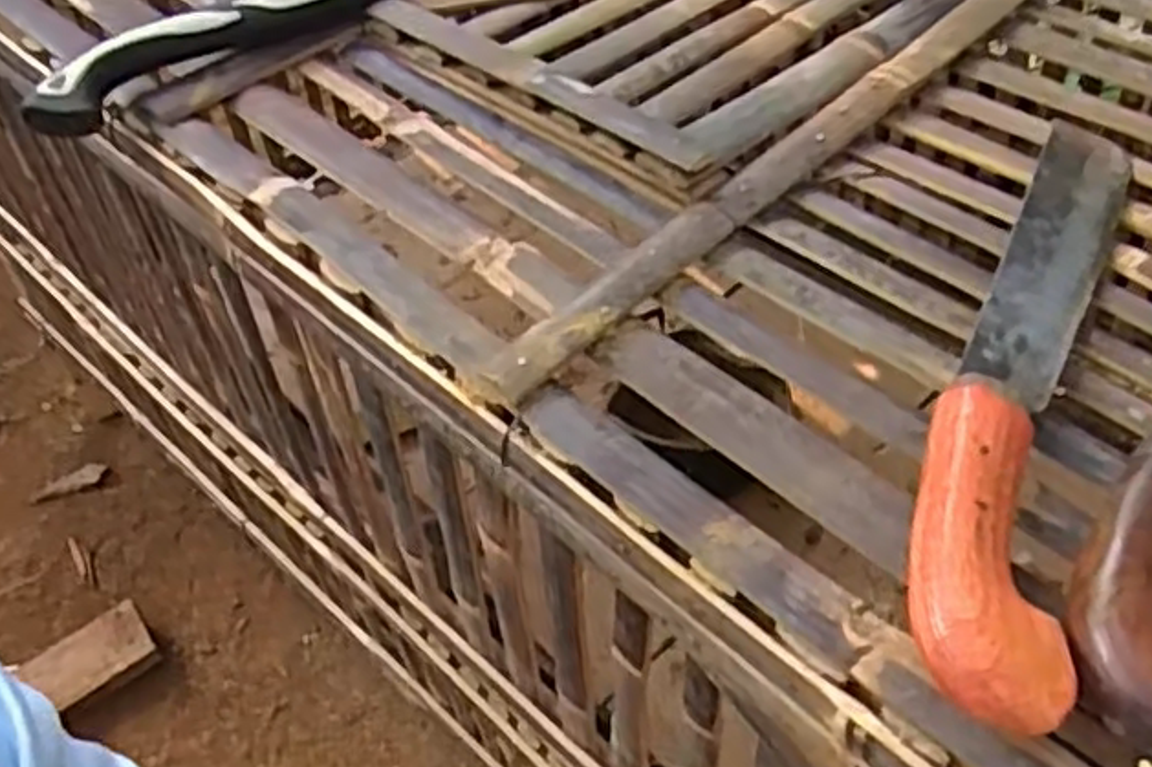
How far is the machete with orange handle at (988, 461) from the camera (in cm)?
49.4
